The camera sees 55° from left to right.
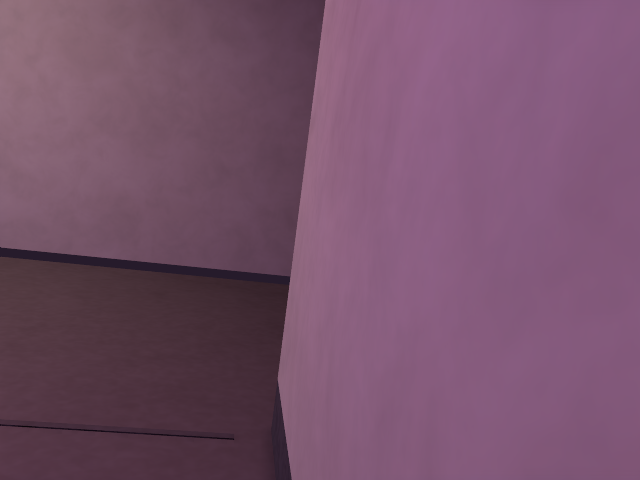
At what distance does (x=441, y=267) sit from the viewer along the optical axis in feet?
1.88

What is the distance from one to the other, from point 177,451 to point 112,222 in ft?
8.29

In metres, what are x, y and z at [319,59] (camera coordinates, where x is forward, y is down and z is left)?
(1.779, -0.525, 0.001)

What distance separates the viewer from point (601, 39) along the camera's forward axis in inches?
13.85

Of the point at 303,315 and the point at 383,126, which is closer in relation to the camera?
the point at 383,126

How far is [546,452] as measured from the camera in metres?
0.36

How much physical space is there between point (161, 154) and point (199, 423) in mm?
2397

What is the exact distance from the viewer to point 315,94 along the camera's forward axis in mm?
1784

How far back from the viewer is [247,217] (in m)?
4.13

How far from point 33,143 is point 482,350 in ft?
13.09

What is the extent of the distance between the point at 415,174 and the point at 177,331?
2.32 metres

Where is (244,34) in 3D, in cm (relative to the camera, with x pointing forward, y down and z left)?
(392.0, -131.7, 48.4)

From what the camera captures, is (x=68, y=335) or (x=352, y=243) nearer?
(x=352, y=243)

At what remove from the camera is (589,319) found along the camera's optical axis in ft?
1.10

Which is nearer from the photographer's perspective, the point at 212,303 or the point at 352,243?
the point at 352,243

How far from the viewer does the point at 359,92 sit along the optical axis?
109.0cm

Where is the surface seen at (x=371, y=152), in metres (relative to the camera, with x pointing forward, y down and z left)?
(0.936, -0.134, -0.079)

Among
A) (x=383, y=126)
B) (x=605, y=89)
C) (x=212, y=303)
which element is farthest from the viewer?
(x=212, y=303)

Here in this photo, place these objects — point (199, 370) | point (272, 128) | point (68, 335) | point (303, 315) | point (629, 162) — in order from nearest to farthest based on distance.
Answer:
point (629, 162), point (303, 315), point (199, 370), point (68, 335), point (272, 128)

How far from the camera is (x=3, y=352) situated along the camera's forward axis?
233.7 cm

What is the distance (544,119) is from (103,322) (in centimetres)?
270.6

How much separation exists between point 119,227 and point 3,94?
1.07 metres

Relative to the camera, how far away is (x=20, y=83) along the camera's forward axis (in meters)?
3.81
